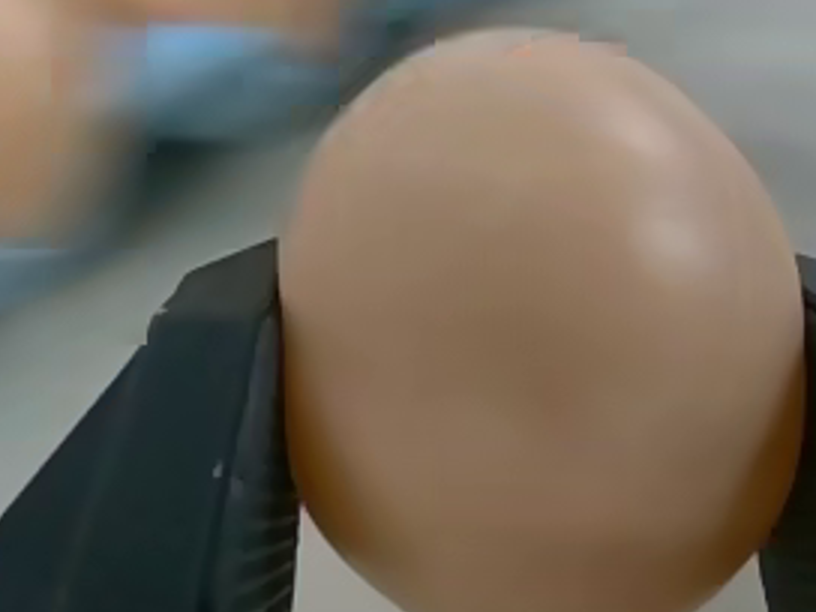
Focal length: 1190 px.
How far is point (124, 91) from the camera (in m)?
0.162
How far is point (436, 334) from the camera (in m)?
0.077
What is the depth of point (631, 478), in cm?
7.5
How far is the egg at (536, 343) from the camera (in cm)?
8.3
